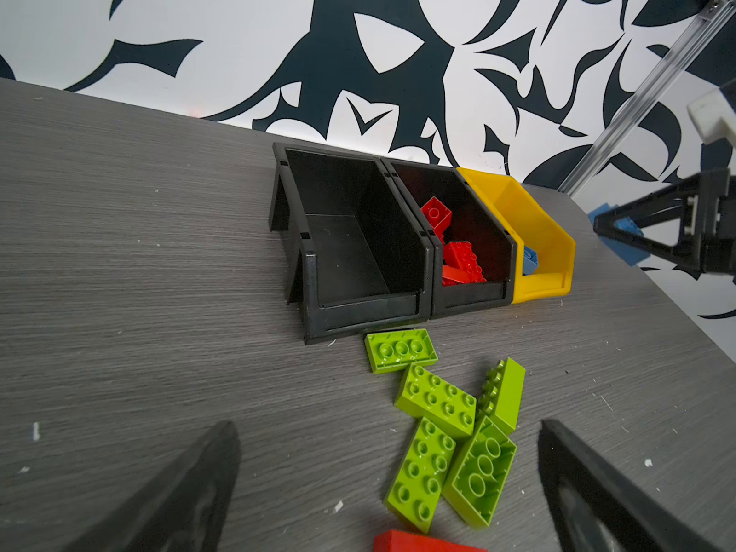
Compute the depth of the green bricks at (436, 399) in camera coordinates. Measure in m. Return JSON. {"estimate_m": 0.254}
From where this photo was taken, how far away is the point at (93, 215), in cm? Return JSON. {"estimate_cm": 28.7}
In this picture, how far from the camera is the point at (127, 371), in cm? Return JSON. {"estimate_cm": 22.0}
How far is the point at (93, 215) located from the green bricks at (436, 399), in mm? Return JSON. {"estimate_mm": 336}
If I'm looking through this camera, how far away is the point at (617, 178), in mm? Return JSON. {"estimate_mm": 685}
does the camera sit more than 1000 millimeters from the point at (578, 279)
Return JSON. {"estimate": false}
